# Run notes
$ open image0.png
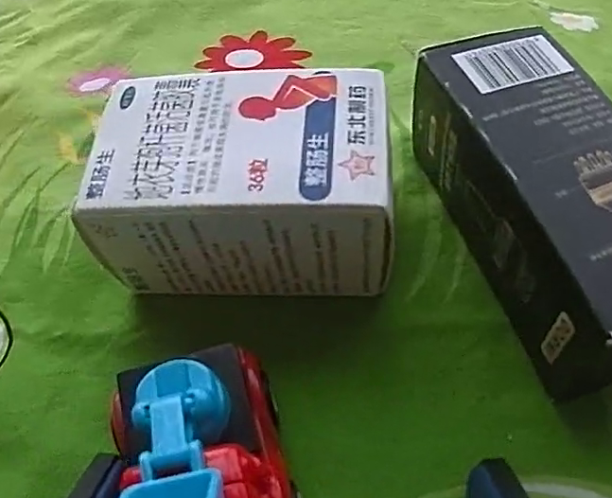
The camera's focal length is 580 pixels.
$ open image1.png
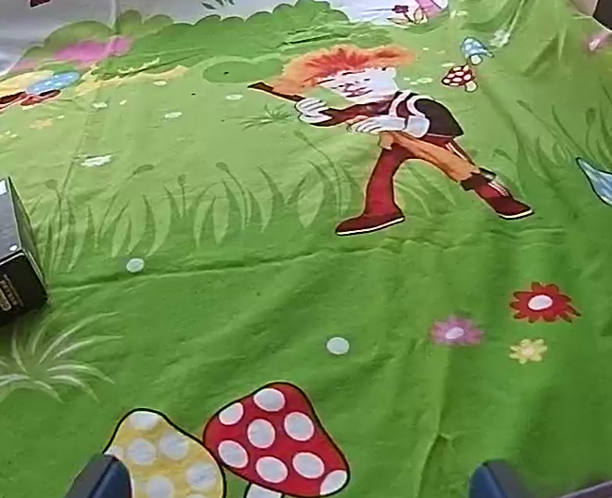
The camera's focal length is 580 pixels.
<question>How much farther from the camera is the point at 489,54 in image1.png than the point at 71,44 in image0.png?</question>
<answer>224 millimeters</answer>
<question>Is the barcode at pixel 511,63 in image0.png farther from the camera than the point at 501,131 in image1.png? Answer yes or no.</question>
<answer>no</answer>
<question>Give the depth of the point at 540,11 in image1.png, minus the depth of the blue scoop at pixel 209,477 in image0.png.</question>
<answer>335 millimeters</answer>
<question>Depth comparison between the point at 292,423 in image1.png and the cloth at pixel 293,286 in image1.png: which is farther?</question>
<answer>the cloth at pixel 293,286 in image1.png</answer>
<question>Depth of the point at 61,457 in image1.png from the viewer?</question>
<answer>227 millimeters</answer>
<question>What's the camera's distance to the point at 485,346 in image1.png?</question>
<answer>260 millimeters</answer>
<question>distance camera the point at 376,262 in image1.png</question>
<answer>304 millimeters</answer>
